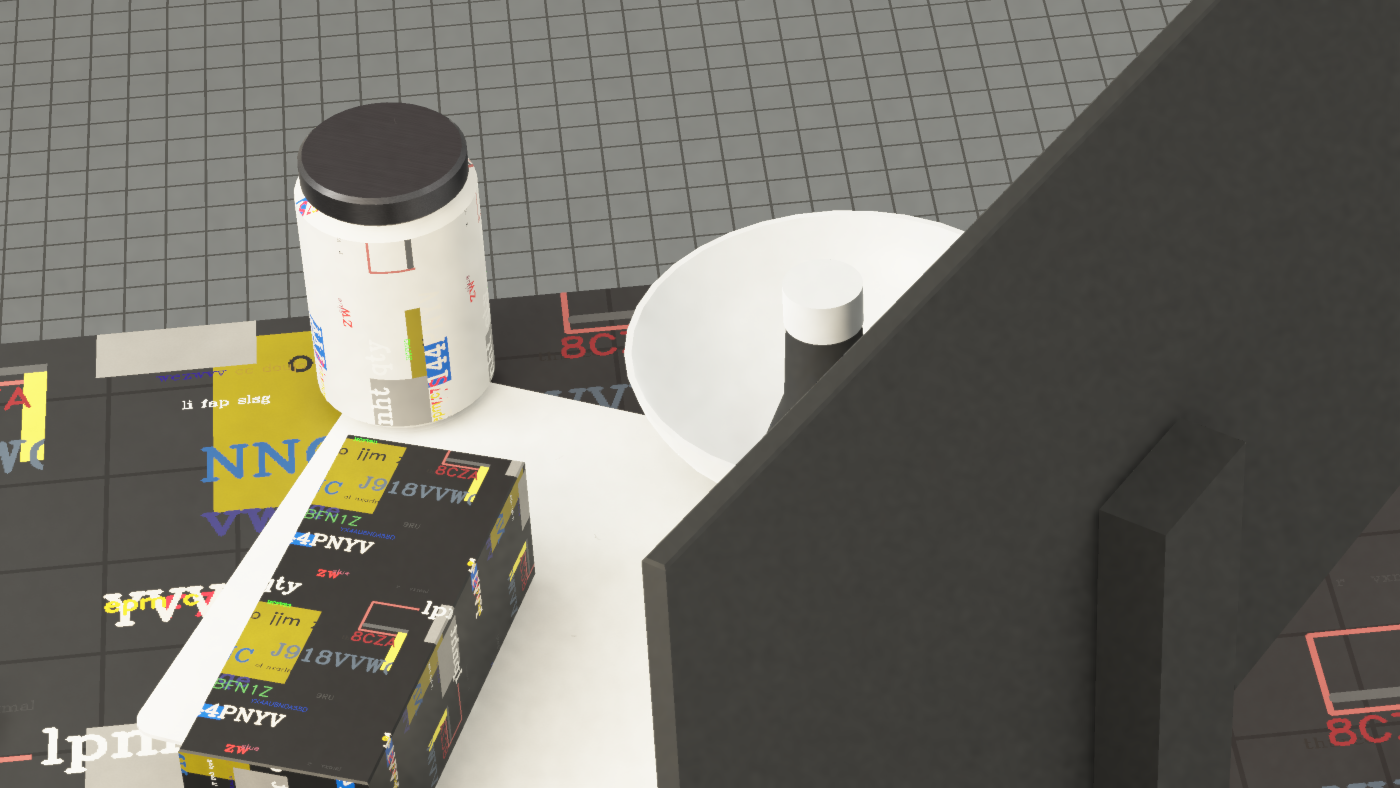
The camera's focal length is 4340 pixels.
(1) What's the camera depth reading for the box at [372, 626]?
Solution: 1.72 metres.
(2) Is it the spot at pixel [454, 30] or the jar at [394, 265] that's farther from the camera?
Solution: The spot at pixel [454, 30].
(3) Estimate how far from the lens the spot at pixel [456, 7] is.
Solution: 3.33 metres.
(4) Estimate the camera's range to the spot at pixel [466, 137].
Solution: 3.20 metres.
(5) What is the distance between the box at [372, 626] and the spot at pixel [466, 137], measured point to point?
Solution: 1.51 metres.
